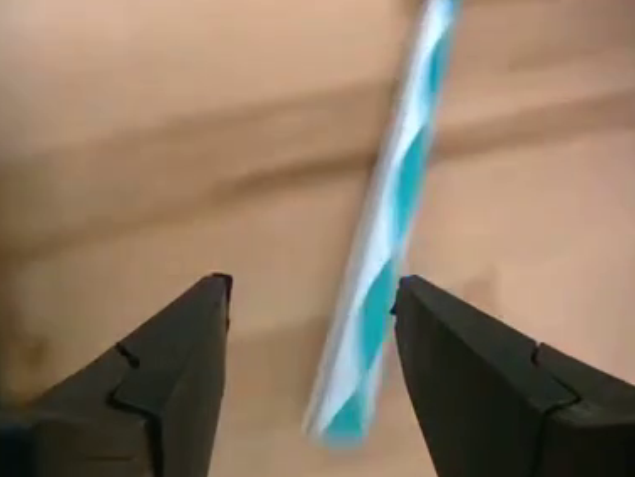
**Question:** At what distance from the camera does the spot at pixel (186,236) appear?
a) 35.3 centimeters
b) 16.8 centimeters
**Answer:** b

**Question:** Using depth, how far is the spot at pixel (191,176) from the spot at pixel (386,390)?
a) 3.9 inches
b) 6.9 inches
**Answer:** a

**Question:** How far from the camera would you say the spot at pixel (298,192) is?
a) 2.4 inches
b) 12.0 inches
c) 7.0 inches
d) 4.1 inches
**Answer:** c

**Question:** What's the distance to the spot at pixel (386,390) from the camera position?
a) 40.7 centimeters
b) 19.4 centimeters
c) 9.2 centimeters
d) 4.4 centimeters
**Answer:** b

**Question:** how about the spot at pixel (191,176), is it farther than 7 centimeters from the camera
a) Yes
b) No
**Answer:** a

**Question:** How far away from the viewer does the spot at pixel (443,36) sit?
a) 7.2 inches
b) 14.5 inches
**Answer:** a

